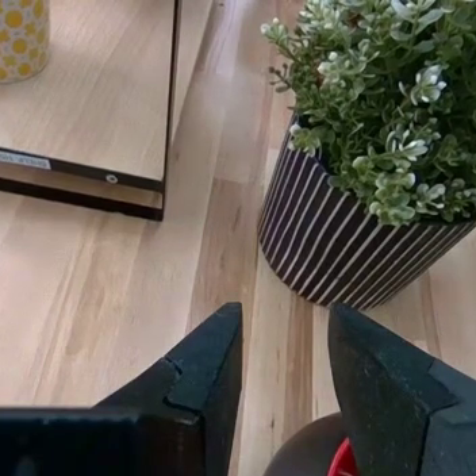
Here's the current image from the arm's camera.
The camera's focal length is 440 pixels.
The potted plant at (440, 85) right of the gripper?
Yes
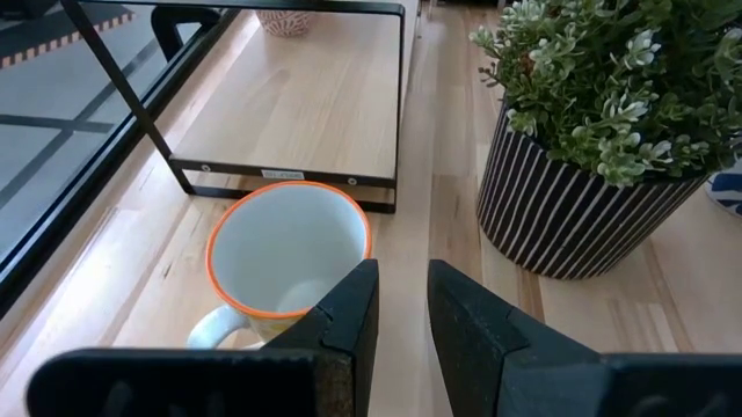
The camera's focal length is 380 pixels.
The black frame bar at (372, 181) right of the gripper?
No
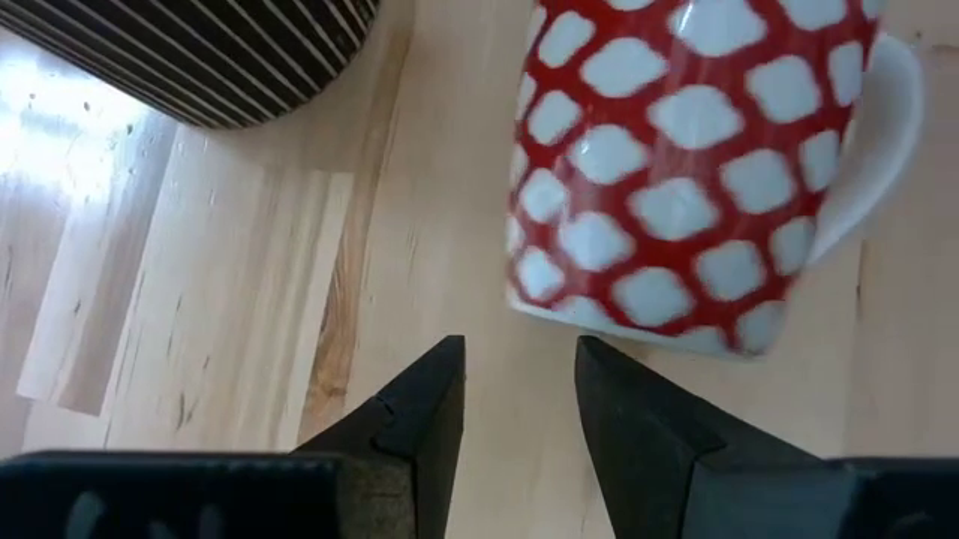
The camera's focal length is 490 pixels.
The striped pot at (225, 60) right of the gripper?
No
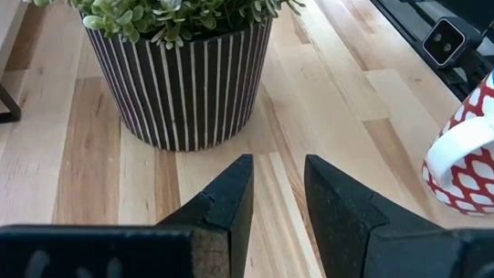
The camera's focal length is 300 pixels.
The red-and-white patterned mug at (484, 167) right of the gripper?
Yes
